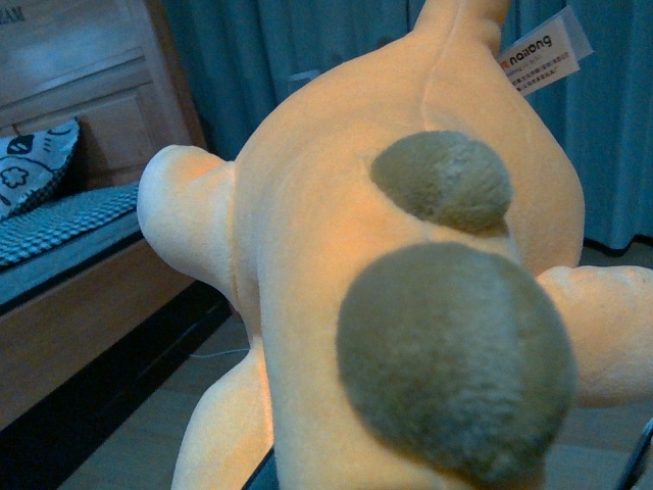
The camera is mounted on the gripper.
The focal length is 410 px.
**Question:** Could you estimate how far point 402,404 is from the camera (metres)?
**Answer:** The depth is 0.051 metres.

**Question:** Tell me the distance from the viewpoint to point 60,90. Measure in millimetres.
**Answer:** Somewhere near 1046 millimetres.

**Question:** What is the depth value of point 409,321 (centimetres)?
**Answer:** Close to 5.2 centimetres.

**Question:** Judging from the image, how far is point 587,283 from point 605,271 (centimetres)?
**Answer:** About 0.9 centimetres, straight-line.

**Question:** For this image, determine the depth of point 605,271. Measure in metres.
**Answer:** About 0.104 metres.

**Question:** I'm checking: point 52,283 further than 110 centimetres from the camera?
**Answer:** No.

